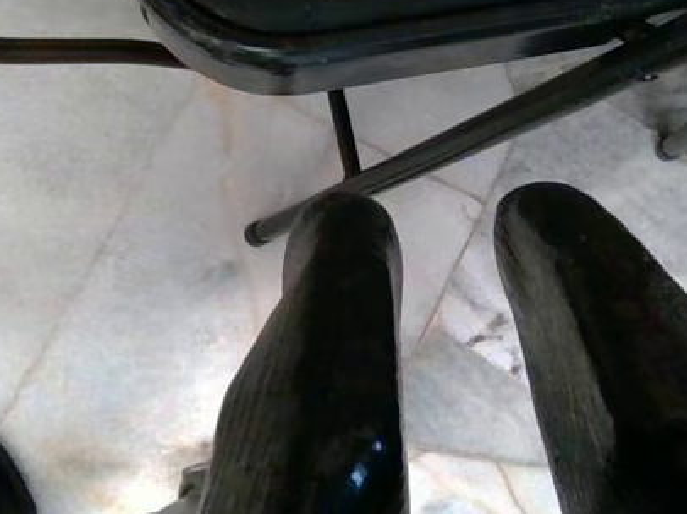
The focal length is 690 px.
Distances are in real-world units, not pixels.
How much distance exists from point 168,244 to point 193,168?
0.08 m

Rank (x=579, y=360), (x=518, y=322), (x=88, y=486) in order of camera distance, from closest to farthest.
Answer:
1. (x=579, y=360)
2. (x=518, y=322)
3. (x=88, y=486)

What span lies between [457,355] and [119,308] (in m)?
0.34

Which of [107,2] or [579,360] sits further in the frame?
[107,2]

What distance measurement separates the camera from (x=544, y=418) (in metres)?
0.09

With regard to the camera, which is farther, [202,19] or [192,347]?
[192,347]

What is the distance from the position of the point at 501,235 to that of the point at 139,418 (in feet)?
2.08

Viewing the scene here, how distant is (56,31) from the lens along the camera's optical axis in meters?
0.69

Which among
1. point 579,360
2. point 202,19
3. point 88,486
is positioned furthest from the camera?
point 88,486

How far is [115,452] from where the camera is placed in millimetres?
671

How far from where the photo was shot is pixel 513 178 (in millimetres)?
701

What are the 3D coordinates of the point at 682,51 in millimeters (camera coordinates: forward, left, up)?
(312, -164, 99)

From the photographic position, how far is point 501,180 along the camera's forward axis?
70.1 cm

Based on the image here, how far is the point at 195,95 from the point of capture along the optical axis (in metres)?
0.69

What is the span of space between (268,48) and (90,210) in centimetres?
46.4

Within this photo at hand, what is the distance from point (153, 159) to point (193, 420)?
261 millimetres

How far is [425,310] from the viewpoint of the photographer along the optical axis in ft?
2.27

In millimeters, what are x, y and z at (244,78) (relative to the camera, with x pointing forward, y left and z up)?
(294, 43, 78)

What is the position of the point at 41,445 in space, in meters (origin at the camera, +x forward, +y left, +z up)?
(0.671, 0.288, -0.180)

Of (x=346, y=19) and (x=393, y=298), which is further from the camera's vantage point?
(x=346, y=19)

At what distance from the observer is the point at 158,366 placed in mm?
676

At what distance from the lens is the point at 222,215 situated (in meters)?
0.69

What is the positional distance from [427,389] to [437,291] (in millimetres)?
99
